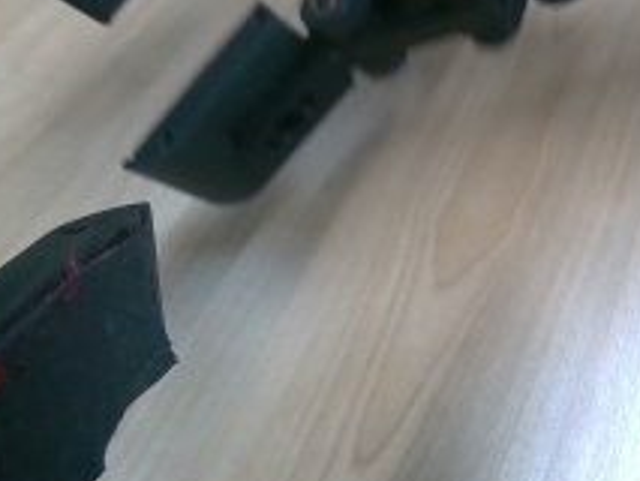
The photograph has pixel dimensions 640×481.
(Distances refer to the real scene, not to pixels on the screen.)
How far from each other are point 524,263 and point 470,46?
0.336ft

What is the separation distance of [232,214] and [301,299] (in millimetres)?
39

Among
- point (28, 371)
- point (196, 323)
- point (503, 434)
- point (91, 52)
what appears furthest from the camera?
point (91, 52)

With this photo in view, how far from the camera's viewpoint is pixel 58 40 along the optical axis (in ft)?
0.873

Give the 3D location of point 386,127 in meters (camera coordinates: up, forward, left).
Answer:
(0.042, 0.240, -0.025)

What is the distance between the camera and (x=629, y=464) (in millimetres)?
176

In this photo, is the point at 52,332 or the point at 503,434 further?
the point at 503,434

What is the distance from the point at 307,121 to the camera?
12.5cm

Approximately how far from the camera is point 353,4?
106 millimetres

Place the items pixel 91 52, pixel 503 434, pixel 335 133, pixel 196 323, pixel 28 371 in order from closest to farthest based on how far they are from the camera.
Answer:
1. pixel 28 371
2. pixel 503 434
3. pixel 196 323
4. pixel 335 133
5. pixel 91 52

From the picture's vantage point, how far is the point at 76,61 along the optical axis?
26.0cm

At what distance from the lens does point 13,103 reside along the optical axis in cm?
24.9

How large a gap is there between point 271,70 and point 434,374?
11.0 cm

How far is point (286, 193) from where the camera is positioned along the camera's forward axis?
22.6 centimetres

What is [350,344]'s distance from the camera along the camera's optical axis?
19.7 centimetres

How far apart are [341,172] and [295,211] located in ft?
0.073

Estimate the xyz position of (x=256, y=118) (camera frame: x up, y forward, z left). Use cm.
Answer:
(2.2, 12.0, 1.1)

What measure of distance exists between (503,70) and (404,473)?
6.30 inches

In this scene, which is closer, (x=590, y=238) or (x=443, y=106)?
(x=590, y=238)

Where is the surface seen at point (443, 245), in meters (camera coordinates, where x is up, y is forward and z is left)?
(-0.001, 0.213, -0.041)

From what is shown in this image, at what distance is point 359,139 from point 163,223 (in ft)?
0.242

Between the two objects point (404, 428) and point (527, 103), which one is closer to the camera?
point (404, 428)

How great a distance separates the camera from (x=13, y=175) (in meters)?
0.233
